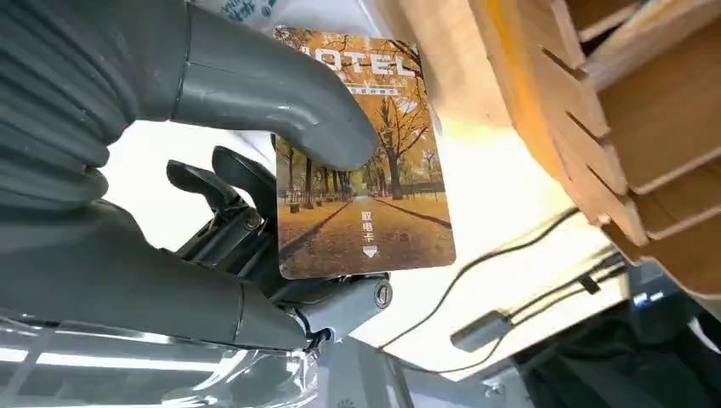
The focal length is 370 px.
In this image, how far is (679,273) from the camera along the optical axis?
0.490 feet

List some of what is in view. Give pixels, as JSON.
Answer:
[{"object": "hotel key card", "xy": [366, 170]}]

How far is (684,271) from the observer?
14.9 centimetres

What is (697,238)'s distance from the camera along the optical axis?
0.152 metres

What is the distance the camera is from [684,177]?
0.143 m
